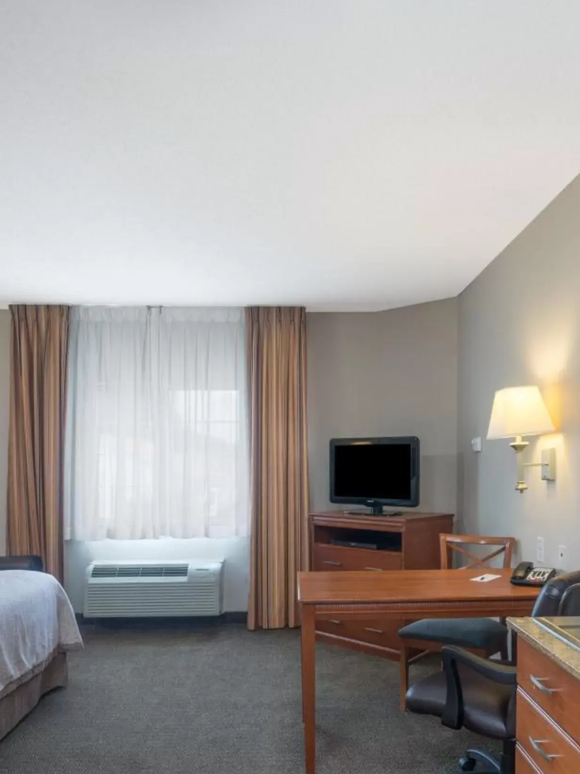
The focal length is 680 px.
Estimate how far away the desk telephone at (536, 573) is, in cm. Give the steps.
Opposite edges: (512, 571), (556, 575)
Physical span across the view ~ 18.5 cm
Span in pixels = sqrt((556 - 512)**2 + (575 - 571)**2) = 44 px
Distance from the camera = focal length * physical span / span in pixels = 680 * 18.5 / 44 = 285.9 cm
